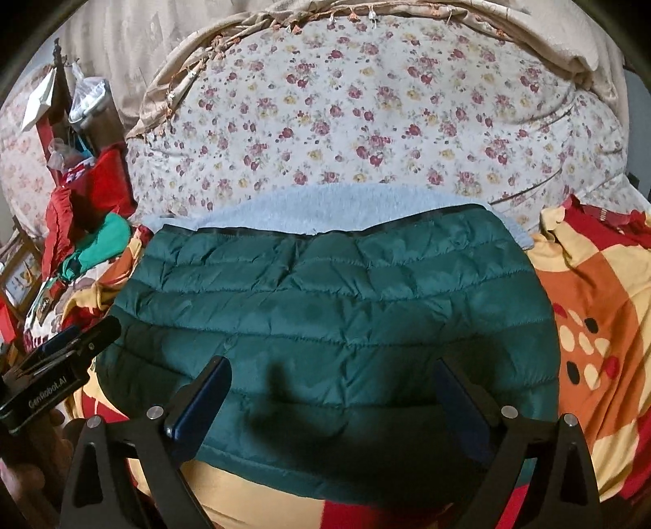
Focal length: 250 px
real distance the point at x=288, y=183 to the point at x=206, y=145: 28.5 centimeters.
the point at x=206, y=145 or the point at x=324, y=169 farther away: The point at x=206, y=145.
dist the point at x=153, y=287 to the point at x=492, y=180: 56.9 centimeters.
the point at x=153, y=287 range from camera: 25.0 centimeters.
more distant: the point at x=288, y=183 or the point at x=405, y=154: The point at x=288, y=183.
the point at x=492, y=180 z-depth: 36.6 centimeters.
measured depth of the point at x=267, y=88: 41.1 centimeters.
